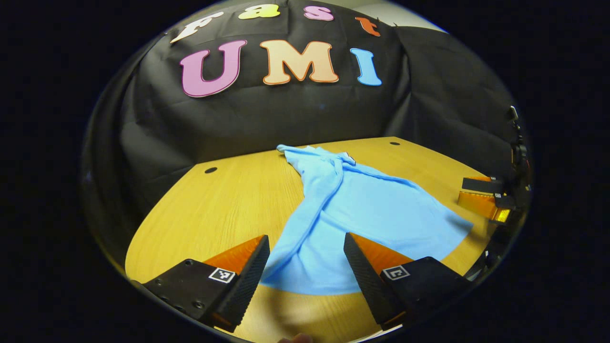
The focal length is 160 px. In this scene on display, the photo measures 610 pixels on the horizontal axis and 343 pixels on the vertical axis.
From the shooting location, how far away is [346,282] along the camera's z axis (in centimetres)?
12.9

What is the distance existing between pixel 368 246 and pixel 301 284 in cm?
9.9

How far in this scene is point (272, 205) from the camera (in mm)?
291

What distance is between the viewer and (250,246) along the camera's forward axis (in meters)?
0.113

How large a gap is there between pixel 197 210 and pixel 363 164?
45.9 centimetres

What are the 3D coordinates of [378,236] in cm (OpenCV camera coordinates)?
(10.6, 10.1, 18.6)

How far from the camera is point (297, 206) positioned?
28.2 cm

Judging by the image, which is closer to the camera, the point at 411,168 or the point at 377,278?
the point at 377,278

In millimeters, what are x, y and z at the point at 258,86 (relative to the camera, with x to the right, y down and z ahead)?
(-186, -406, 500)

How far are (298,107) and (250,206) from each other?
0.504m

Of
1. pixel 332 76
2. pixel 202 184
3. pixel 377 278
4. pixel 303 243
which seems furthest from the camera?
pixel 332 76

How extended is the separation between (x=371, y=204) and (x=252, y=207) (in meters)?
0.229

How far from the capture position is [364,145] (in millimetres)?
605

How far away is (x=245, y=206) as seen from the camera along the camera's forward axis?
0.954ft

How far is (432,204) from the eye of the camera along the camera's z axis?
0.706ft

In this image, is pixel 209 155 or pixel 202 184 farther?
pixel 209 155

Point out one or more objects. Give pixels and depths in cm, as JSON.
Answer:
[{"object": "shirt", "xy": [361, 214], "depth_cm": 23.5}]

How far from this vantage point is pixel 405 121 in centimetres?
73.9
